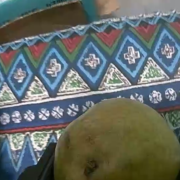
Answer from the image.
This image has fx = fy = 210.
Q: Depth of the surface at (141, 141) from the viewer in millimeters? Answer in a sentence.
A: Looking through the camera, the surface at (141, 141) is about 73 mm away.
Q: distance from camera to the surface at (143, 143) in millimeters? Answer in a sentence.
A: From where the picture was taken, the surface at (143, 143) is about 73 mm away.
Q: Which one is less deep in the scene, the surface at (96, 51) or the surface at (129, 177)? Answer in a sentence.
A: Checking the surface at (96, 51) against the surface at (129, 177), the one with less depth is the surface at (129, 177).
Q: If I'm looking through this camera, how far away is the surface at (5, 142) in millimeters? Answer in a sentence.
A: The surface at (5, 142) lies at roughly 185 mm from the camera.
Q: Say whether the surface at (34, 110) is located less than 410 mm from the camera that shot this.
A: Yes
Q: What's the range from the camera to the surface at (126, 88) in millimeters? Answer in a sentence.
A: The camera sees the surface at (126, 88) at a depth of 182 mm.
